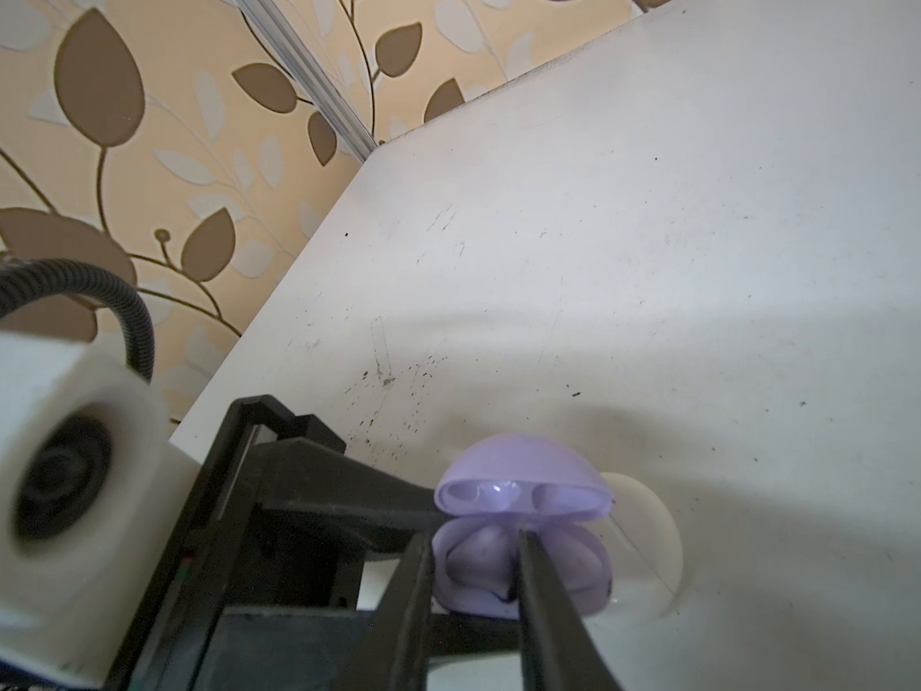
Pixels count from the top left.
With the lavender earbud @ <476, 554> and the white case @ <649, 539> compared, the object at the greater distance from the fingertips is the white case.
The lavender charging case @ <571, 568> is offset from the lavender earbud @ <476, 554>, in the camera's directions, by 1 inch to the right, 0 inches down and 0 inches back.
